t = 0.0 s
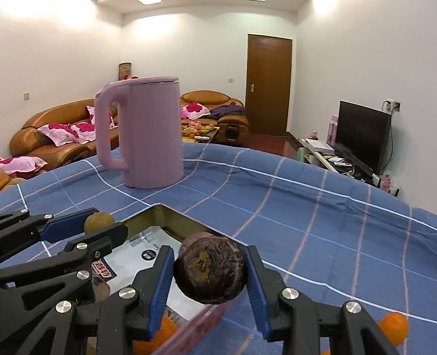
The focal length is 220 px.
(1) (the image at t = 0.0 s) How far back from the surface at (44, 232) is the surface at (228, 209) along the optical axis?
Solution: Around 240 mm, I think.
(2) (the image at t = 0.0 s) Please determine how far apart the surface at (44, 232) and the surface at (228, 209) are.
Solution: Somewhere around 280 mm.
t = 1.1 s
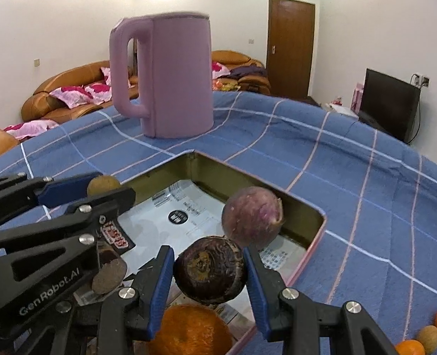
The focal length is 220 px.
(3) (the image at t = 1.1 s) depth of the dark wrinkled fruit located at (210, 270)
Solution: I'd estimate 98 mm.
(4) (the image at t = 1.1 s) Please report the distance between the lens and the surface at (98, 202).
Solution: I'd say 116 mm.
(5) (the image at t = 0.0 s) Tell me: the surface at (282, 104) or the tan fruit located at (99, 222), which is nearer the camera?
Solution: Going with the tan fruit located at (99, 222).
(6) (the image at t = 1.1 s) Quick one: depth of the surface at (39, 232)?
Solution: It's about 70 mm away.
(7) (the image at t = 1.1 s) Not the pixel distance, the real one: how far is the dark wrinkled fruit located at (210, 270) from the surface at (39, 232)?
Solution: I'd say 83 mm.
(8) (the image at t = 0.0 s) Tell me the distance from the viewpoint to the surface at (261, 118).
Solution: The depth is 4277 mm.
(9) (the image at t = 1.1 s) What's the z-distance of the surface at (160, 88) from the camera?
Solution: Maybe 315 mm.
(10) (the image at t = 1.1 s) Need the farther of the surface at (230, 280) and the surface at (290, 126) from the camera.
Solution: The surface at (290, 126) is more distant.
